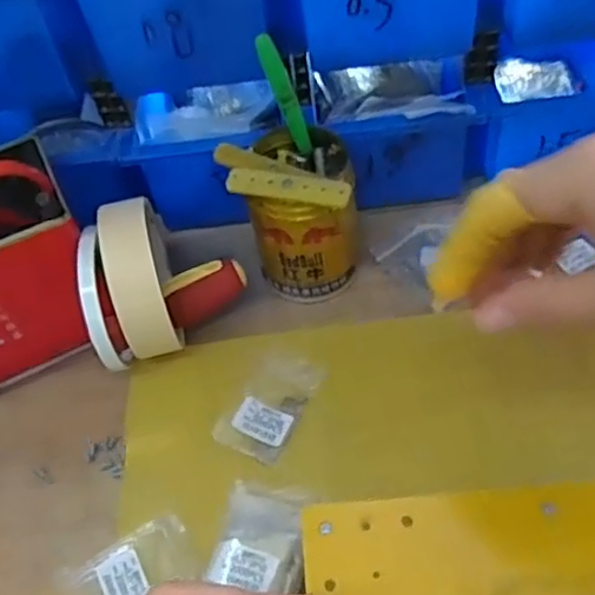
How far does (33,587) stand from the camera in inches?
13.73

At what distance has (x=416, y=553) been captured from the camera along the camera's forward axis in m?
0.290

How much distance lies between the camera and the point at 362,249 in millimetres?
459

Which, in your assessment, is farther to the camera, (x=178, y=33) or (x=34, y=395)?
(x=34, y=395)

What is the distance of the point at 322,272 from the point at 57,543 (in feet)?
0.673

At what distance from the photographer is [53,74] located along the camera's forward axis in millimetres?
407

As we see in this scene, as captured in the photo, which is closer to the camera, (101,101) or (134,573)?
(134,573)

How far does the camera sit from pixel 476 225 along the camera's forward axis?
257 millimetres

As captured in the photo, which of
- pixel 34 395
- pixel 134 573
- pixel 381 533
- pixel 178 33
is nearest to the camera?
pixel 381 533

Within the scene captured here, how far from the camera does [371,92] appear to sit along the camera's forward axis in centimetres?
47.9

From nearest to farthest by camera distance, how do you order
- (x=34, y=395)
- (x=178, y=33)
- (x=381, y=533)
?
(x=381, y=533) < (x=178, y=33) < (x=34, y=395)

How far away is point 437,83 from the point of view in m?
0.492

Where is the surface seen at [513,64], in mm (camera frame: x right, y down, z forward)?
(168, -182, 553)

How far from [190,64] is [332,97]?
0.112 metres

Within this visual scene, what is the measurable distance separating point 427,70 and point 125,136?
0.672ft

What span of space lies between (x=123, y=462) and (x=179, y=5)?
24.5 centimetres

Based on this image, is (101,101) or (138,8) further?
(101,101)

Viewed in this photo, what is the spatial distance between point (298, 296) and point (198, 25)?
0.167 m

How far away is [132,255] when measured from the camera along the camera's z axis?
0.373m

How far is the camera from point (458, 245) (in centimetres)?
26.6

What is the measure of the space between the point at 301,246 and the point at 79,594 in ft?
0.698

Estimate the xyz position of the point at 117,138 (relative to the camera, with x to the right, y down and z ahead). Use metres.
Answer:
(-0.111, -0.098, 0.442)

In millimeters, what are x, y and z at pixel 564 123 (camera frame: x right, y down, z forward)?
(169, -110, 447)
